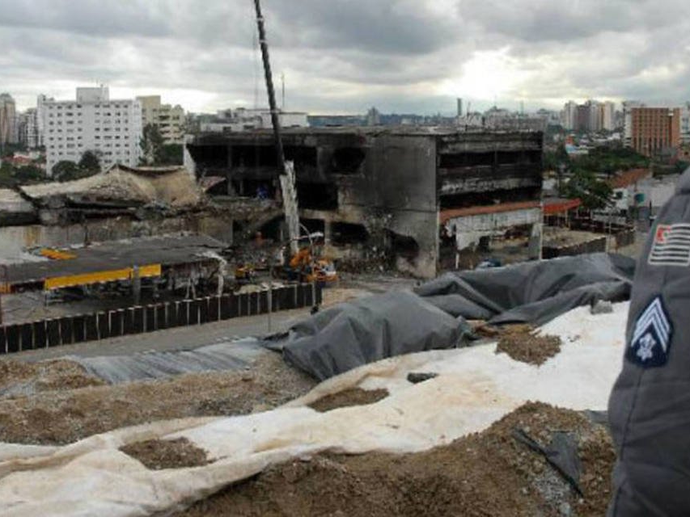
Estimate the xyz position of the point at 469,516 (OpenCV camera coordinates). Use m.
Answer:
(0.79, 1.64, 5.77)

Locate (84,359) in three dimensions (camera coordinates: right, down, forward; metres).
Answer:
(-3.11, 1.21, 10.92)

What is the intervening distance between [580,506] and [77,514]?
334cm

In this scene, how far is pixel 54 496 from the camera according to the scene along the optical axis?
5.67m

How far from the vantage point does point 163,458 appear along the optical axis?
6.60 metres

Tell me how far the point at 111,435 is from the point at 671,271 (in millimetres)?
6174

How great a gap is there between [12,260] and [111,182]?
10283 mm

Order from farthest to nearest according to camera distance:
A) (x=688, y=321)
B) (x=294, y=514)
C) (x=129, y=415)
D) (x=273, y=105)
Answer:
(x=273, y=105)
(x=129, y=415)
(x=294, y=514)
(x=688, y=321)

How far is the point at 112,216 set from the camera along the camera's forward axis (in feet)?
130

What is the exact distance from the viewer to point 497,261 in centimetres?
4087

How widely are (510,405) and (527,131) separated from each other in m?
39.1

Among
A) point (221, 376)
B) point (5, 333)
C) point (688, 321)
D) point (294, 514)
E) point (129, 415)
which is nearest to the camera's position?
point (688, 321)

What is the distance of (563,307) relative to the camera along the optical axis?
10.7 m

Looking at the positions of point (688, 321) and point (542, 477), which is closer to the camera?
point (688, 321)

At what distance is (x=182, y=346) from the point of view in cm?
2338

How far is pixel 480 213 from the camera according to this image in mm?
43809

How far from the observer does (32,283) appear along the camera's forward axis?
2429cm

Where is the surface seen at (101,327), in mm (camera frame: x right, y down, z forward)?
(-6372, 1810, 23930)

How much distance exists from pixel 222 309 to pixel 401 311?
16.7 meters

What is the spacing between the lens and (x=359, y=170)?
143ft

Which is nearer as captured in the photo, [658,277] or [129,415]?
[658,277]

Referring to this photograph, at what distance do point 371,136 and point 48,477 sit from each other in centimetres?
3779
